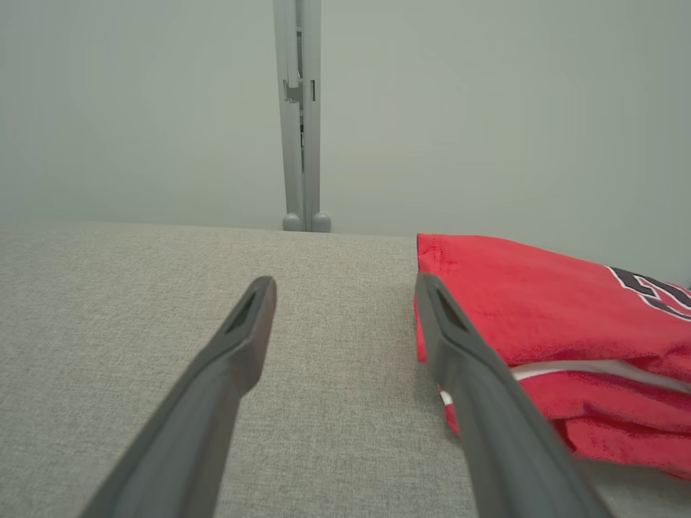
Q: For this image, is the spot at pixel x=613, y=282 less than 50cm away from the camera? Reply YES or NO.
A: YES
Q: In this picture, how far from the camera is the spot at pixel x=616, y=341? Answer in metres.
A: 0.179
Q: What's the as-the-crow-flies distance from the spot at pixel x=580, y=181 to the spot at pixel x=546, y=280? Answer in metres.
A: 0.620
